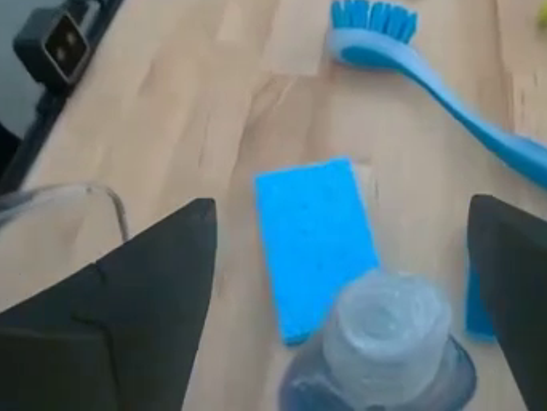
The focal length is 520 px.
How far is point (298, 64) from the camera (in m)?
0.41
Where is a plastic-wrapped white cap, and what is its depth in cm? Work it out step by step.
Pixel: (387, 327)
Endpoints: (323, 338), (448, 338)
Size in the image = 448 − 323 = 125 px
True size ≈ 3.2 cm
Distance = focal length × true size / size in the image = 520 × 3.2 / 125 = 13.3 cm
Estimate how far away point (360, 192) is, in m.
0.32
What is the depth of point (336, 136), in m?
0.36
